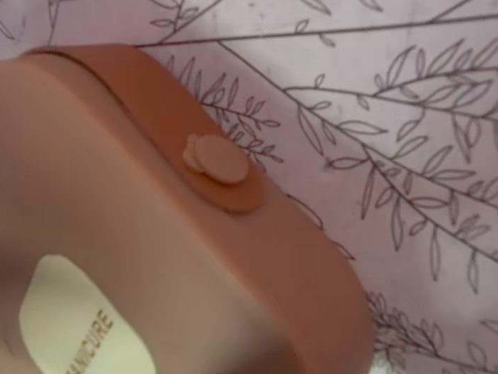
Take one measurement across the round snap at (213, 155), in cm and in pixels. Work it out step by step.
True size ≈ 1.3 cm
Opposite edges: (187, 144), (248, 171)
Apparent size = √((248 - 187)² + (171 - 144)²) = 67 px
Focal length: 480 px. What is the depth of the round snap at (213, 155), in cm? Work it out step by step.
Depth = focal length · true size / apparent size = 480 · 1.3 / 67 = 9.3 cm
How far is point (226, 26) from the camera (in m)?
0.101
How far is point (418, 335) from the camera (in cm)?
9.9
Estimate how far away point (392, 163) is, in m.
0.092
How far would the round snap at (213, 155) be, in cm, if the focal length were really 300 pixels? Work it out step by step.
Depth = focal length · true size / apparent size = 300 · 1.3 / 67 = 5.8 cm
